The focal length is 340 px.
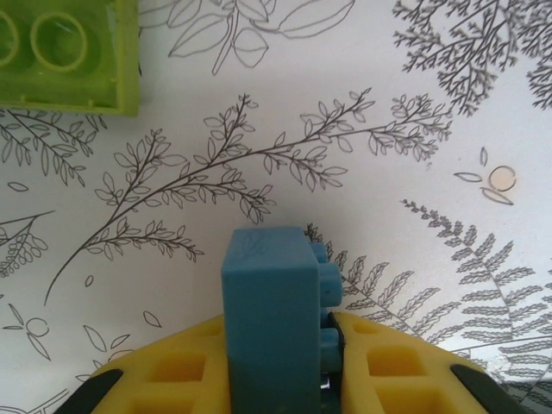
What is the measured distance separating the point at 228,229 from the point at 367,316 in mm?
50

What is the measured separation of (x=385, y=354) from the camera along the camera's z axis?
0.070 metres

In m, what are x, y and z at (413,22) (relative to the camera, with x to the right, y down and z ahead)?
(0.035, -0.048, 0.087)

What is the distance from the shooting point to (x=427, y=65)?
0.089 meters

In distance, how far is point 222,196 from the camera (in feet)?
0.315

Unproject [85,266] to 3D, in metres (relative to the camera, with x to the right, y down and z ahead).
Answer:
(-0.058, 0.018, 0.100)

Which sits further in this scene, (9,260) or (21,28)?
(9,260)

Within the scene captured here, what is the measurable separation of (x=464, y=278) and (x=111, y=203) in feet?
0.348

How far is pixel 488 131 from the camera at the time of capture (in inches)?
3.61

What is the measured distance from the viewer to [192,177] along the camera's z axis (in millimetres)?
95

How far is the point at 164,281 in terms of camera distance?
3.96 inches

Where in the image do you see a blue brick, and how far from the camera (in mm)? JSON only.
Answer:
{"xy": [263, 285], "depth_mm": 67}

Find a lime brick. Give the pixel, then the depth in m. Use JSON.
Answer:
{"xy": [65, 52], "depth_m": 0.085}

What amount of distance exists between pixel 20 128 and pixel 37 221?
0.087 feet

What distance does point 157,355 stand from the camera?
0.069 m

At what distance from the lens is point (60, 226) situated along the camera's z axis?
98 mm
